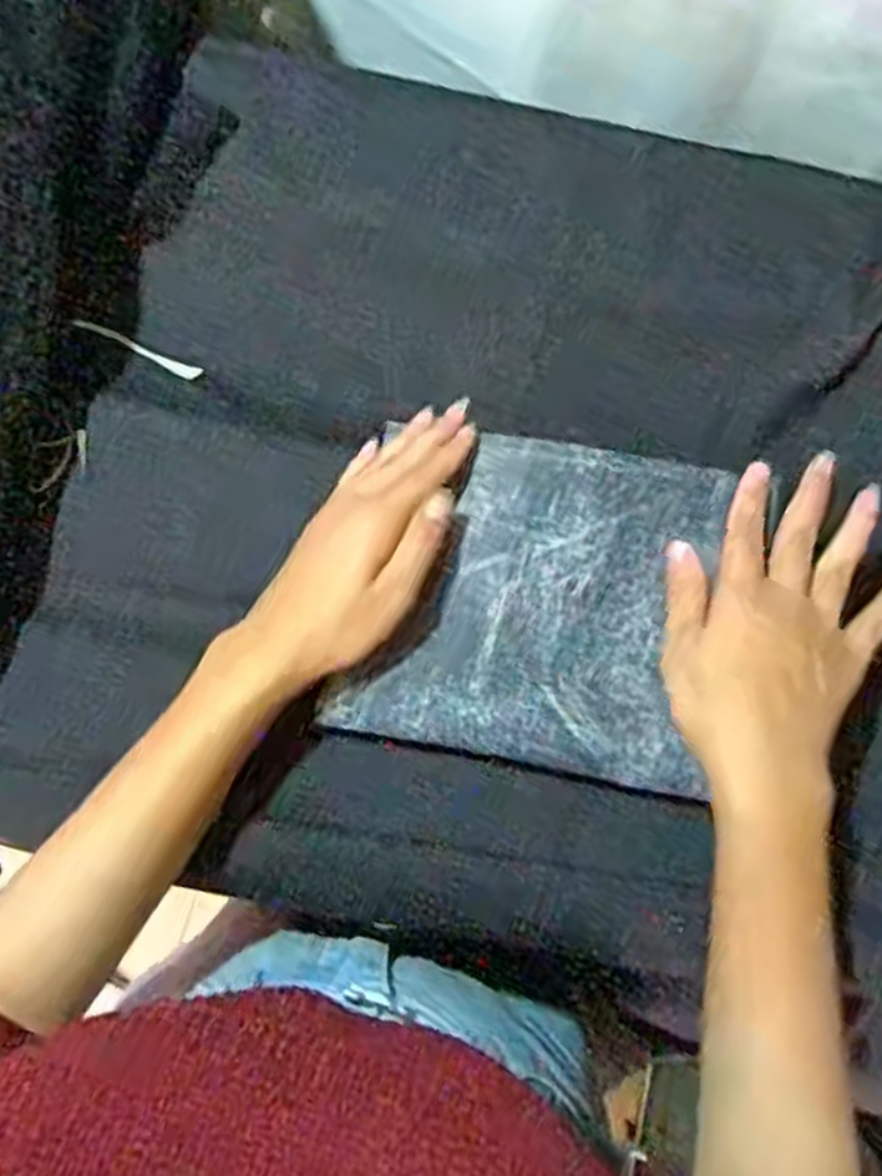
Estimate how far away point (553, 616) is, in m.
0.460
